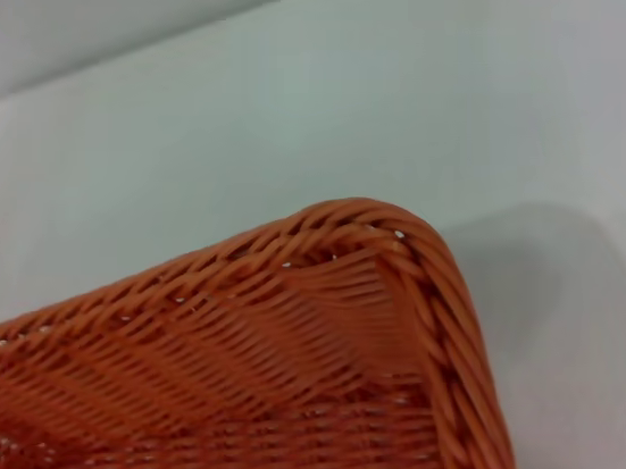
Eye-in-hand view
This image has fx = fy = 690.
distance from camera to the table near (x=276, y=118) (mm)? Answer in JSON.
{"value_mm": 449}
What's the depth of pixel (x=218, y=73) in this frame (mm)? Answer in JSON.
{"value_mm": 497}
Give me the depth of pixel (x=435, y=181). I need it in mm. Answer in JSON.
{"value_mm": 367}
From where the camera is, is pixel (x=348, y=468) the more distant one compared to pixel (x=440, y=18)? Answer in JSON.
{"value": false}
